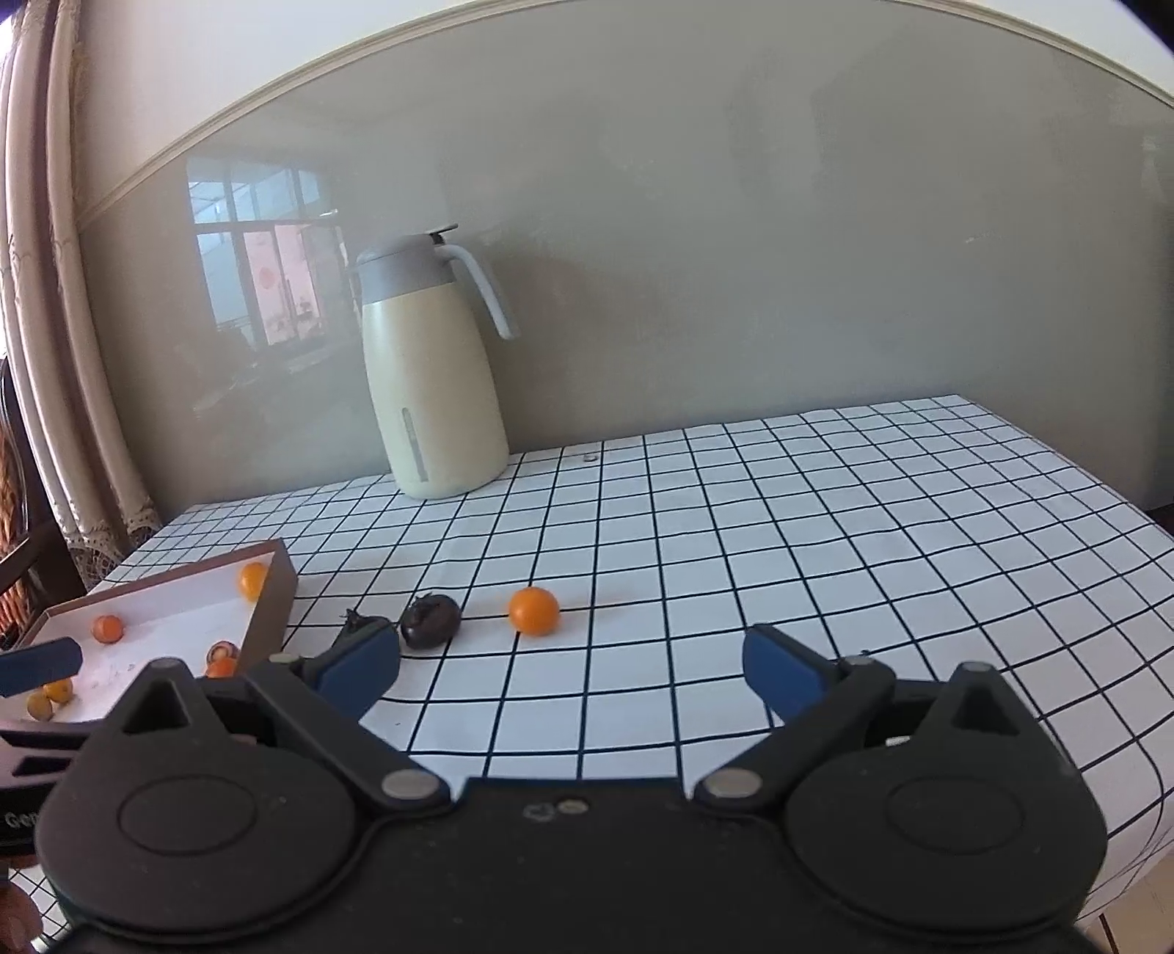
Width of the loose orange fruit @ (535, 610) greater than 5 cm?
no
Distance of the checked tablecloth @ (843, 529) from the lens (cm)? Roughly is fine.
The checked tablecloth @ (843, 529) sits about 37 cm away.
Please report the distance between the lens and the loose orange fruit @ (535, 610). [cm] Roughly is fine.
Maybe 32 cm.
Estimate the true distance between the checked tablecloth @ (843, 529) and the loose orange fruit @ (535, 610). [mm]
That's roughly 233 mm.
